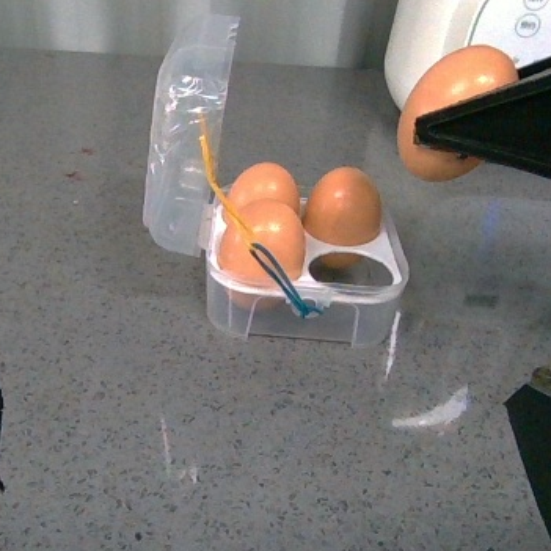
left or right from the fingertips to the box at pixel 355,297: Right
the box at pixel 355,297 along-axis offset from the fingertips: 167 millimetres
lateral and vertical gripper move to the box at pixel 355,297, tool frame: Right 64 millimetres; down 93 millimetres
